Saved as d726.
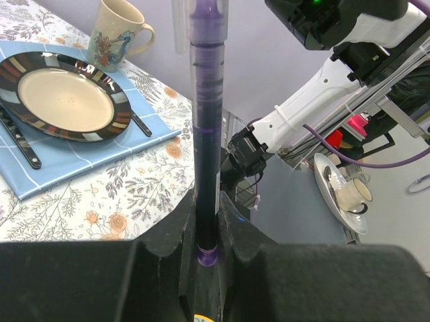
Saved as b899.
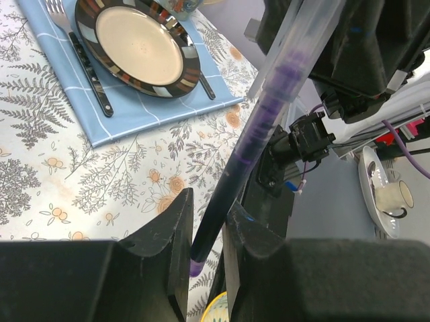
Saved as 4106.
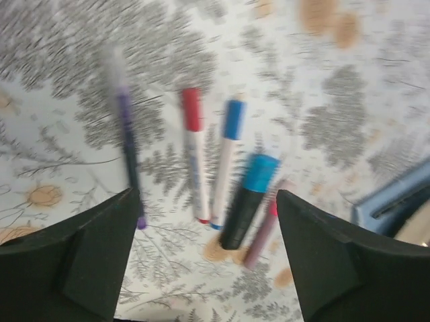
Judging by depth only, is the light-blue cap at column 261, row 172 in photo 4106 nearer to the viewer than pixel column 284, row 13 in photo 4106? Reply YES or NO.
NO
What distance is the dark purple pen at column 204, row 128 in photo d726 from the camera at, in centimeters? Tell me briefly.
About 8.4 centimetres from the camera.
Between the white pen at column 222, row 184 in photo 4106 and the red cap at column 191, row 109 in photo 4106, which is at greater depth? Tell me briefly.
It's the white pen.
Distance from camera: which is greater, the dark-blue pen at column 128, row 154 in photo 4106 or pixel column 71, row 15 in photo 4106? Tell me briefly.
The dark-blue pen at column 128, row 154 in photo 4106, I'd say.
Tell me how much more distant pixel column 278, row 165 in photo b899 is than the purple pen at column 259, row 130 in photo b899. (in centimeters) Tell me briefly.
Roughly 48.9 centimetres farther from the camera.
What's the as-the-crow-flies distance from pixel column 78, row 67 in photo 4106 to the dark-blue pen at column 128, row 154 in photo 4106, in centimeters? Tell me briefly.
They're about 6.6 centimetres apart.
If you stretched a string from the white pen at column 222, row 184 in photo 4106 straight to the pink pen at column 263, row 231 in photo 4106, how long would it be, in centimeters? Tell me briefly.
Close to 9.7 centimetres.
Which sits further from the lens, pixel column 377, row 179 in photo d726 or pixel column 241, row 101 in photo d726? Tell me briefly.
The more distant is pixel column 377, row 179 in photo d726.
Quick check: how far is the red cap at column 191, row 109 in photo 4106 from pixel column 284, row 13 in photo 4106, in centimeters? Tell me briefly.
Looks like 10.3 centimetres.
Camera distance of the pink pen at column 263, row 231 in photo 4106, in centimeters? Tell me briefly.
Estimated at 29.5 centimetres.
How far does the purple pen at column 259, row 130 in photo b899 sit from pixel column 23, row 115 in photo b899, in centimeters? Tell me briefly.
I'd say 32.7 centimetres.
